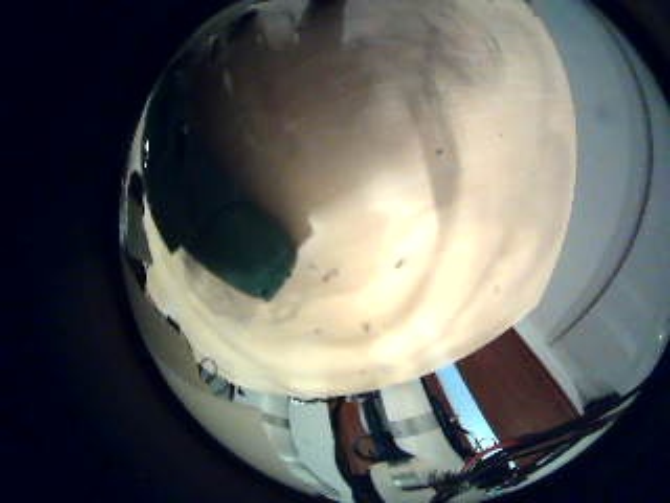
(1) Less than 1 in from the camera: is that where the spot at pixel [315, 271] is? (Y/N)
Solution: N.
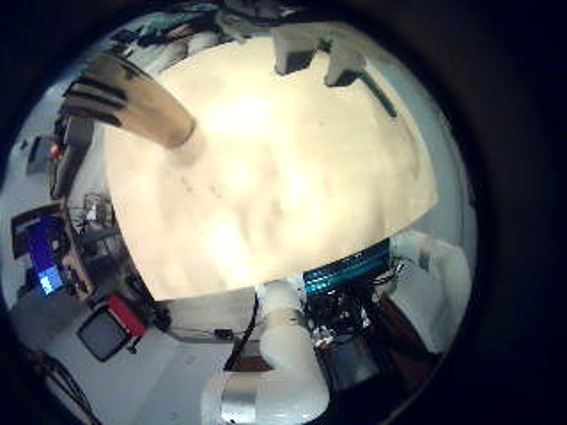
(2) Less than 6.6 in from the camera: is that where the spot at pixel [270, 142] is? (Y/N)
Solution: N.
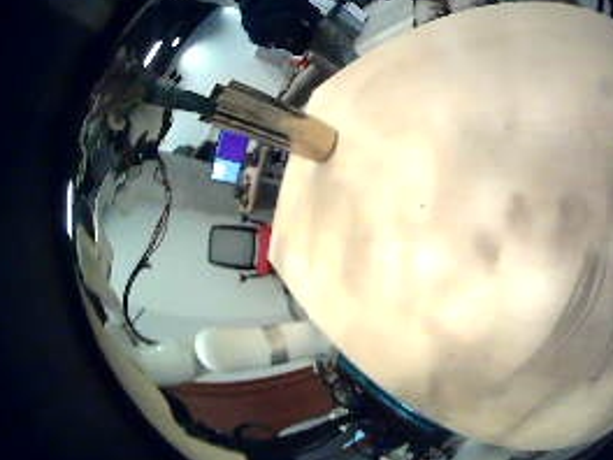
(3) Less than 9 in from the camera: is that where the spot at pixel [363, 87] is? (Y/N)
Solution: N.
